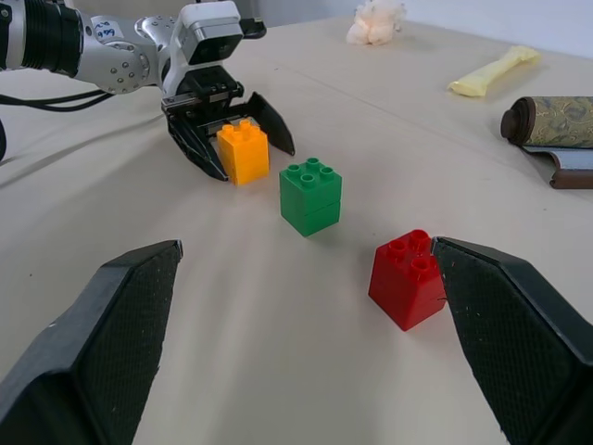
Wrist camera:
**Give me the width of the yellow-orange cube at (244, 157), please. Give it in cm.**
Just about 4.3 cm.

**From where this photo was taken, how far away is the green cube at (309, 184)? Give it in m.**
Close to 0.237 m.

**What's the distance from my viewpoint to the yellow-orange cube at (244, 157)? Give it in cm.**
29.6 cm from the camera.

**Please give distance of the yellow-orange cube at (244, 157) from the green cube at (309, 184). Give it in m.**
0.082 m or so.

